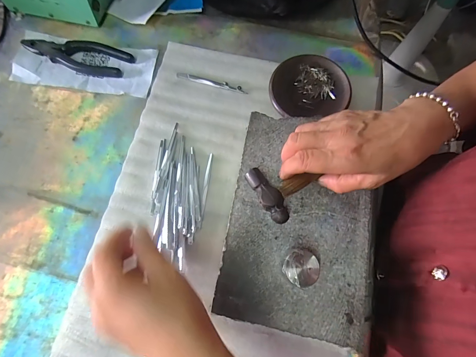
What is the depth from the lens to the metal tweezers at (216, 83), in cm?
40.5
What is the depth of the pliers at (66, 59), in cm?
41.3
